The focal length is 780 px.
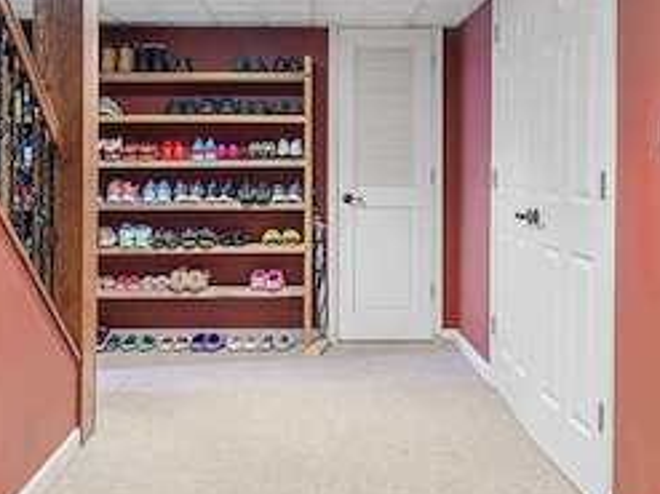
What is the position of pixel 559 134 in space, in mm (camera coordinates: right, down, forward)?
(919, -457, 3100)

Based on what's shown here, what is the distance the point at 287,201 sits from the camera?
5.14 metres

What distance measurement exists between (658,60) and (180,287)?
140 inches

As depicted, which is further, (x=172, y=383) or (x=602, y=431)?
(x=172, y=383)

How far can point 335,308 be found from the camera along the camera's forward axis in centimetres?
535

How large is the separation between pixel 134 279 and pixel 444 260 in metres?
2.10

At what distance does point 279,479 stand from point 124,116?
2857mm

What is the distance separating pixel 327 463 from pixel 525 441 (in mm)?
903

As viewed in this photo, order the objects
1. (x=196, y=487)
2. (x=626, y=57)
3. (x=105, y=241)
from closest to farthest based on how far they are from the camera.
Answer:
(x=626, y=57), (x=196, y=487), (x=105, y=241)

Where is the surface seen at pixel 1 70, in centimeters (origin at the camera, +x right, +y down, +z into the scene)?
(-120, -65, 279)

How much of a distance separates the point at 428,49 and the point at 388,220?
1.19m

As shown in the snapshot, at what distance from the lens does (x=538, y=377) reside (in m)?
3.44

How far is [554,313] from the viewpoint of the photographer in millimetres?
3239

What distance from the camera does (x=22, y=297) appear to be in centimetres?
270

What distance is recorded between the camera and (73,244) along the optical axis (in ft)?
10.5

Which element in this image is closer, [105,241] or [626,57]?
[626,57]

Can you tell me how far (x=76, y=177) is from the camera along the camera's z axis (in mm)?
3155

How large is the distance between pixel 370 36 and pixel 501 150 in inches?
61.0

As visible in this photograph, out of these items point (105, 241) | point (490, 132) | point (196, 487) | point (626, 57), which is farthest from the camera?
point (105, 241)

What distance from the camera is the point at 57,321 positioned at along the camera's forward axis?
3056 mm

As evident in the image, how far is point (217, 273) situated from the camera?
535 centimetres

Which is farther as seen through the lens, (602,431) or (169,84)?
(169,84)

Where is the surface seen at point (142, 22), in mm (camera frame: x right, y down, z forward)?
(-1237, -1494, 5048)
